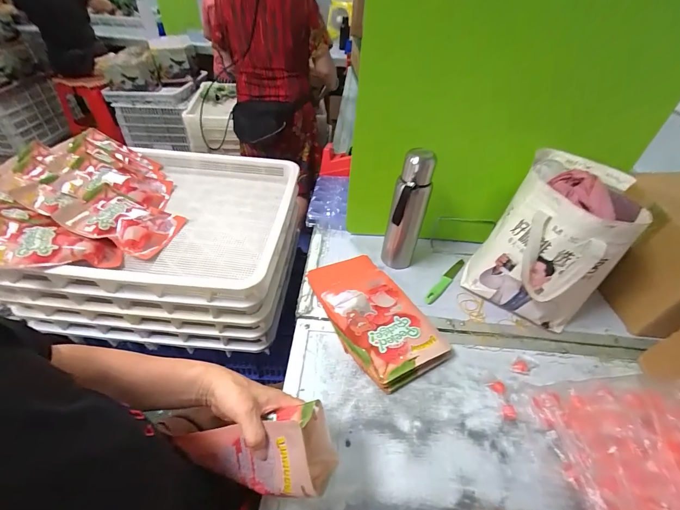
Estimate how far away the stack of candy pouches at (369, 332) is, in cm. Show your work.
Opposite edges: (324, 265), (421, 375)
True span parallel to the image plane ≈ 30.2 cm
Span in the image = √((421 - 324)² + (375 - 265)²) = 147 px
Focal length ≈ 320 px
Distance from the camera = focal length · true span / span in the image = 320 · 30.2 / 147 = 65.7 cm
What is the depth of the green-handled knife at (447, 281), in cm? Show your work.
Opposite edges: (463, 259), (426, 303)
True span parallel to the image plane ≈ 13.6 cm
Span in the image = √((463 - 426)² + (303 - 259)²) = 57 px
Distance from the camera = focal length · true span / span in the image = 320 · 13.6 / 57 = 76.4 cm
